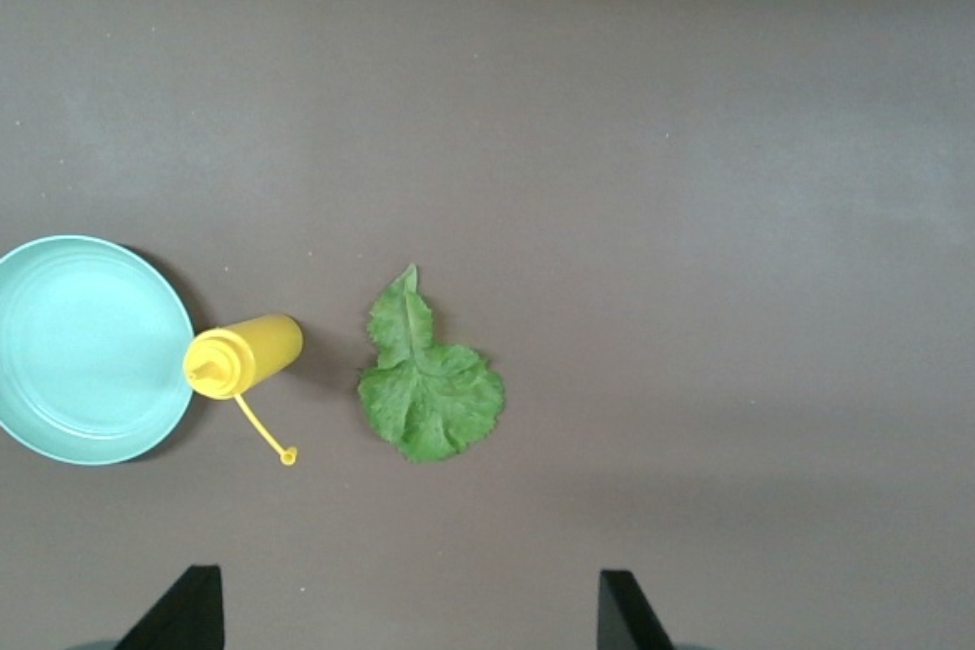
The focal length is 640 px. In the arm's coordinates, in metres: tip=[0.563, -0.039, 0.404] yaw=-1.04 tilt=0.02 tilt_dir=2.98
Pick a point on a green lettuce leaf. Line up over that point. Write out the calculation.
Green lettuce leaf: at (430, 385)
Where the gripper would land: (447, 361)
Gap right in the picture ≈ -0.015 m
Gap up in the picture ≈ -0.021 m
Picture right, in the arm's axes = (cos(yaw), sin(yaw)) = (cos(-1.04), sin(-1.04)) = (0.506, -0.862)
Picture up, in the arm's axes = (-sin(yaw), cos(yaw)) = (0.862, 0.506)
Move = gap right × picture right + gap up × picture up = -0.015 × (0.506, -0.862) + (-0.021) × (0.862, 0.506) = (-0.026, 0.002) m
Goal = tip + move = (0.563, -0.039) + (-0.026, 0.002) = (0.537, -0.037) m
Length of the move = √((-0.026)² + 0.002²) = 0.026 m
Lined up before moving (within 0.02 m)? 0.026 ≥ 0.02, so no
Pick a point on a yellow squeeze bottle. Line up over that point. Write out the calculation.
Yellow squeeze bottle: at (247, 357)
Where the gripper would land: (447, 361)
Gap right in the picture ≈ -0.130 m
Gap up in the picture ≈ 0.022 m
Picture right, in the arm's axes = (cos(yaw), sin(yaw)) = (cos(-1.04), sin(-1.04)) = (0.506, -0.862)
Picture up, in the arm's axes = (-sin(yaw), cos(yaw)) = (0.862, 0.506)
Move = gap right × picture right + gap up × picture up = -0.130 × (0.506, -0.862) + 0.022 × (0.862, 0.506) = (-0.047, 0.123) m
Goal = tip + move = (0.563, -0.039) + (-0.047, 0.123) = (0.516, 0.084) m
Length of the move = √((-0.047)² + 0.123²) = 0.132 m
Lined up before moving (within 0.02 m)? 0.132 ≥ 0.02, so no
